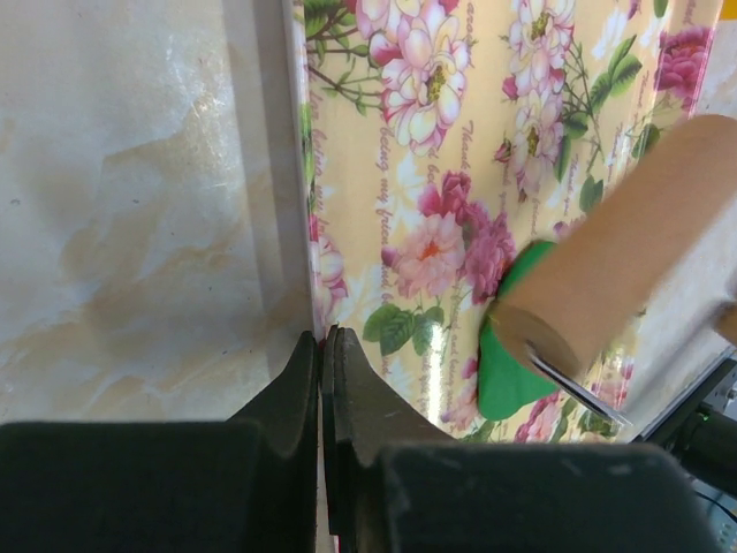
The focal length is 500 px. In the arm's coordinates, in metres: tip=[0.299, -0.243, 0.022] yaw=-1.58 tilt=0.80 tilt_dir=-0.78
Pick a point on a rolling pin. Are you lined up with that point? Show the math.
Rolling pin: pixel (582, 294)
Spot straight below the gripper: (319, 334)
Offset right in the picture ≈ 0.055 m
Offset up in the picture ≈ 0.017 m
Picture right, in the arm's axes = (cos(yaw), sin(yaw)) = (cos(-1.58), sin(-1.58)) = (-0.009, -1.000)
Picture up, in the arm's axes = (-sin(yaw), cos(yaw)) = (1.000, -0.009)
Move = offset right × picture right + offset up × picture up = 0.055 × (-0.009, -1.000) + 0.017 × (1.000, -0.009) = (0.017, -0.055) m
New position = tip + move = (0.299, -0.243) + (0.017, -0.055) = (0.316, -0.298) m
Length of the move = √(0.017² + (-0.055)²) = 0.058 m
Lined up (within 0.02 m)? 0.058 ≥ 0.02, so no
